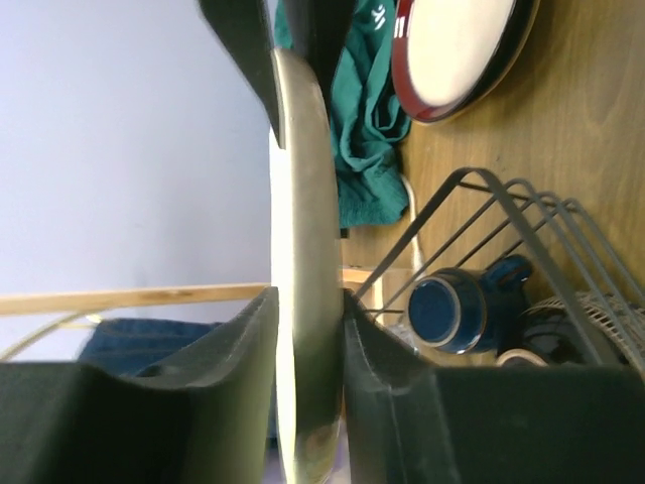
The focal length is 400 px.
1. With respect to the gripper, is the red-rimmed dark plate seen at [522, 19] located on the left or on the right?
Right, judging by the image.
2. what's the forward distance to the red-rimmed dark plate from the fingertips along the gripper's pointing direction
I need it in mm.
Close to 231 mm.
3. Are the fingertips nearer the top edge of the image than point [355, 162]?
No.
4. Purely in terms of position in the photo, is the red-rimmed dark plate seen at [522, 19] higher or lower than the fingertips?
The red-rimmed dark plate seen at [522, 19] is higher in the photo.
